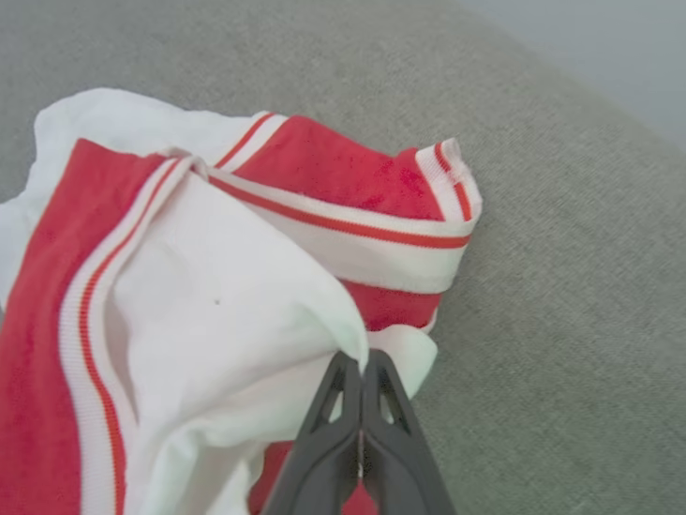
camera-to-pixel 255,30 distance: 27.1 centimetres.
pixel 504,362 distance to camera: 17.7 centimetres.
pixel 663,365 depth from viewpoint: 17.4 centimetres.
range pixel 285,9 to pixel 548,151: 17.2 centimetres.
